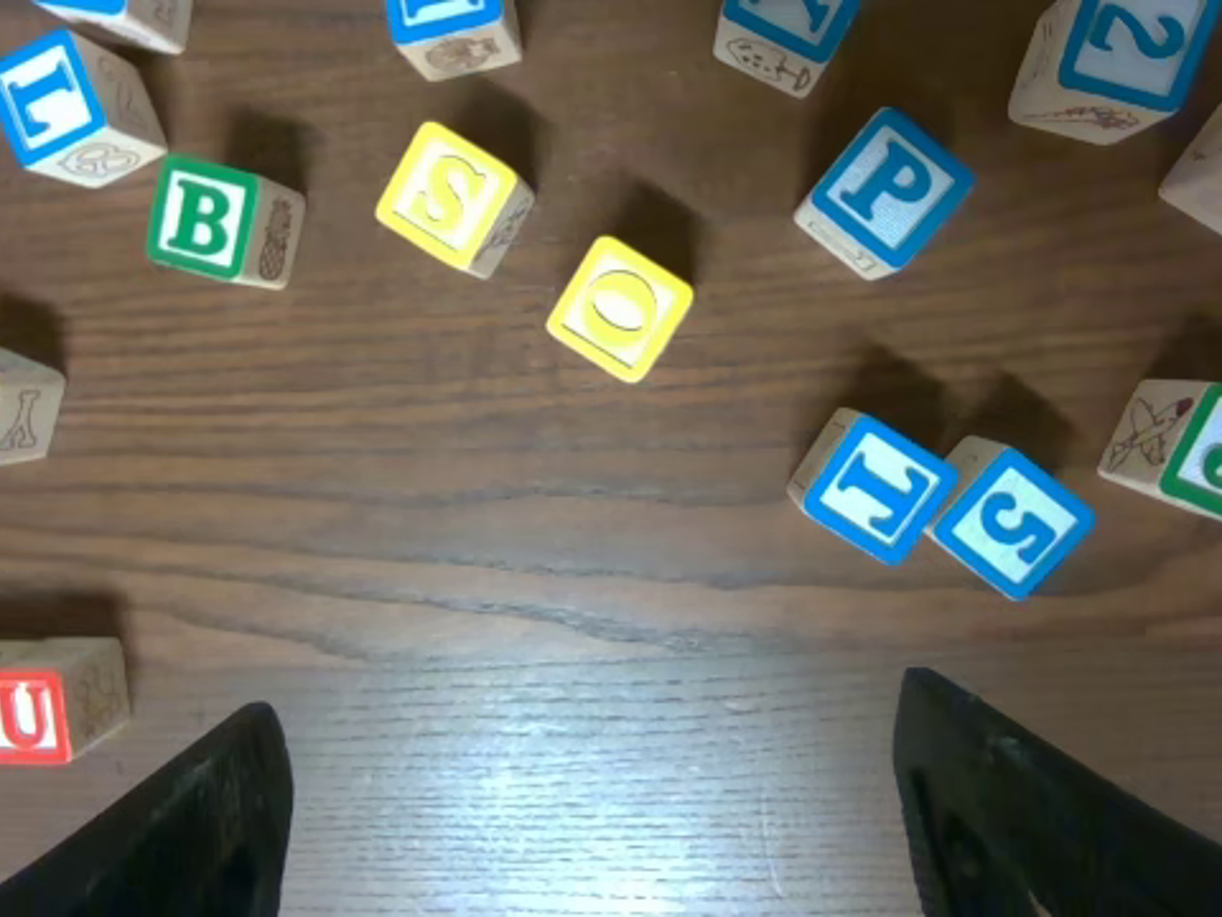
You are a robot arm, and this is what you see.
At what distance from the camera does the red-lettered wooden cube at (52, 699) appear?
Estimated at 25.3 centimetres.

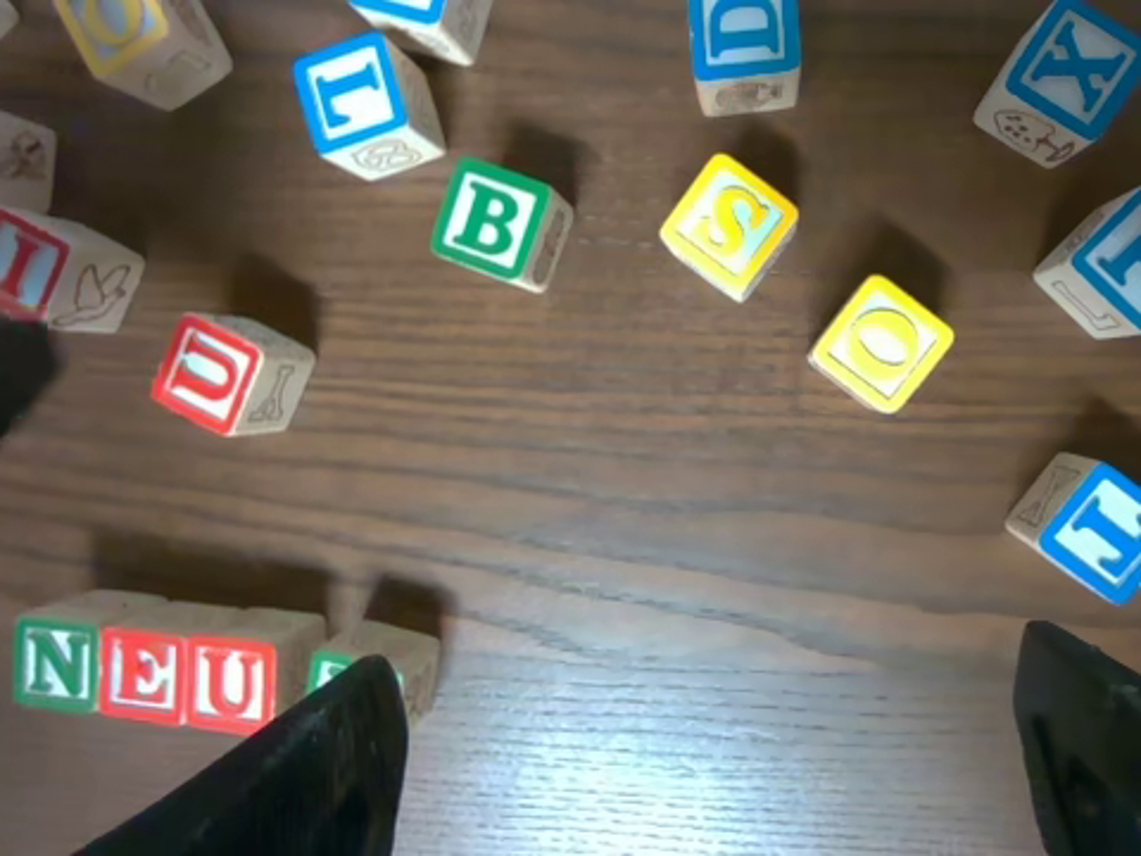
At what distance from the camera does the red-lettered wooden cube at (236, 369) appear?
Estimated at 23.6 centimetres.

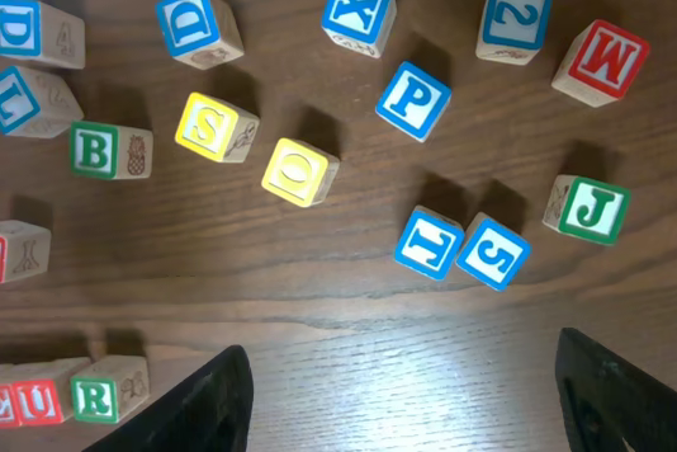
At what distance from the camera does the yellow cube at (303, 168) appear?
Estimated at 22.2 centimetres.

